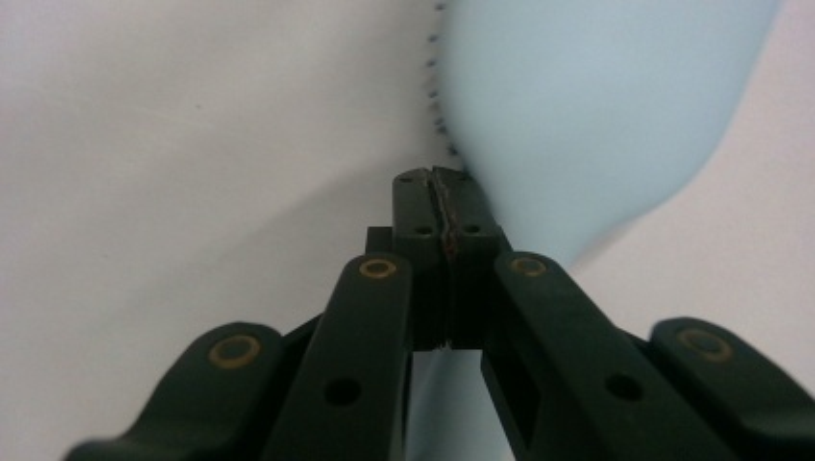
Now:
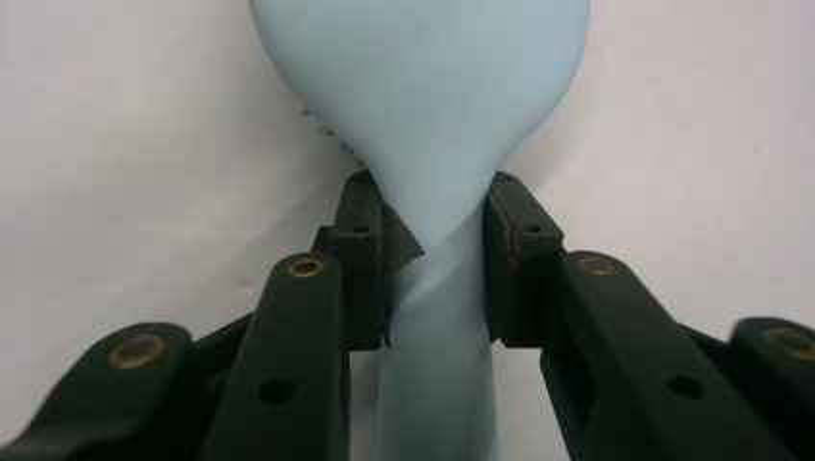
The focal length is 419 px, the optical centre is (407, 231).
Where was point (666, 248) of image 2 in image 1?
[776, 285]
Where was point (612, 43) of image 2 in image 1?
[754, 91]
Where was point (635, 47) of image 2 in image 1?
[775, 95]
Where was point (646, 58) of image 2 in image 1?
[784, 106]
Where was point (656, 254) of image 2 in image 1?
[767, 291]
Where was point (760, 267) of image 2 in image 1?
out of view
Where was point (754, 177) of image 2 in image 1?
out of view
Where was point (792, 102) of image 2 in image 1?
out of view
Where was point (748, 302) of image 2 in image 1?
out of view
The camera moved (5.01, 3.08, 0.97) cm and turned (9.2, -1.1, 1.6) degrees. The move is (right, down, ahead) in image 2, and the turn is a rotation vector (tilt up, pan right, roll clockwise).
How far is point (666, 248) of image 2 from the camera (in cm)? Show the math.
Same point in image 1: (776, 285)
Lens distortion: small
With the camera's turn undone = (776, 285) rotated by (-9.2, 1.1, -1.6) degrees = (805, 346)
Disparity in x = 805 - 666 = 139 px
Pixels from centre = 805 - 407 = 398 px
Depth = (focal length · move right - pixels from centre · move ahead) / disparity = (419 · 5.01 - 398 · 0.97) / 139 = (2099.19 - 386.06) / 139 = 1713.13 / 139 = 12.3 cm
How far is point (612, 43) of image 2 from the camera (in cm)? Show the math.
Same point in image 1: (754, 91)
Lens distortion: small
With the camera's turn undone = (754, 91) rotated by (-9.2, 1.1, -1.6) degrees = (750, 152)
Disparity in x = 750 - 612 = 138 px
Pixels from centre = 750 - 407 = 343 px
Depth = (focal length · move right - pixels from centre · move ahead) / disparity = (419 · 5.01 - 343 · 0.97) / 138 = (2099.19 - 332.71) / 138 = 1766.48 / 138 = 12.8 cm
